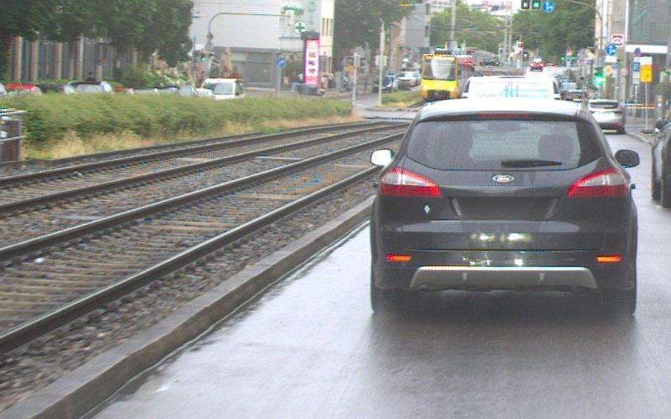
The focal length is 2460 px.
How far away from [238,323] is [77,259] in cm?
617

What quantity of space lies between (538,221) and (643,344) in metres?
1.01

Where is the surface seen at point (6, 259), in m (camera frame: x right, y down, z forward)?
(-2.74, 0.41, 20.70)

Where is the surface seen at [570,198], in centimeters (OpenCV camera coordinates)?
(147, -7, 1535)

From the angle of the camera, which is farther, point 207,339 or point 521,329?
point 521,329

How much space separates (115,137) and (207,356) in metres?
33.0

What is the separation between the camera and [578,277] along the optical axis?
1548 cm

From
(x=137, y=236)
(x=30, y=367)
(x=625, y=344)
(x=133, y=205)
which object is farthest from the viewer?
(x=133, y=205)

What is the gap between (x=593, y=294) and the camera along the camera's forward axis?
1589 centimetres

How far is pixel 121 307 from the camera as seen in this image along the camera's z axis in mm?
16899

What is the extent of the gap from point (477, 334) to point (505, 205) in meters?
0.84

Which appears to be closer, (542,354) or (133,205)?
(542,354)

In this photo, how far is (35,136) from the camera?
1639 inches

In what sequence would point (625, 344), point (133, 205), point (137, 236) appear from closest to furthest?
1. point (625, 344)
2. point (137, 236)
3. point (133, 205)

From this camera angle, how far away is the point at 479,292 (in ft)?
53.1

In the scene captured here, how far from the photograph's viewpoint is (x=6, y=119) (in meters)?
41.7

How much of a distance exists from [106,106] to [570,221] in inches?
1331

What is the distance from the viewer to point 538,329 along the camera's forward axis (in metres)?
15.5

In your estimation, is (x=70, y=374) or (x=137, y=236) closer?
(x=70, y=374)

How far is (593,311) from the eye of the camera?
51.0 feet

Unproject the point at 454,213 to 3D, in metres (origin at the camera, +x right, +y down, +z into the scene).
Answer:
(0.75, 0.02, 15.47)

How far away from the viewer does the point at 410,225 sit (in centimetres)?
1560

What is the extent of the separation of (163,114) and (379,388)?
43.0 meters
